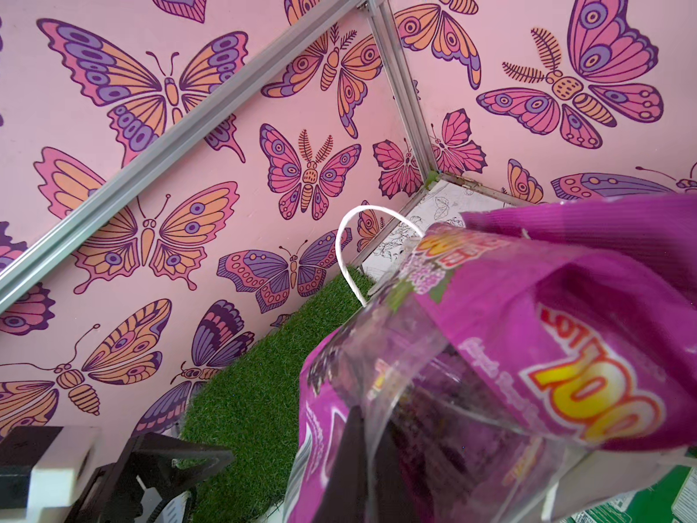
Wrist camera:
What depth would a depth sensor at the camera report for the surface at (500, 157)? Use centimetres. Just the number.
55.0
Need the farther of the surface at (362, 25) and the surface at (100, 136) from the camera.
surface at (362, 25)
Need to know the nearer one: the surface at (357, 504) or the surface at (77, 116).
surface at (357, 504)
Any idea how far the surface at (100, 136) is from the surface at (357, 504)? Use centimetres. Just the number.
51.8
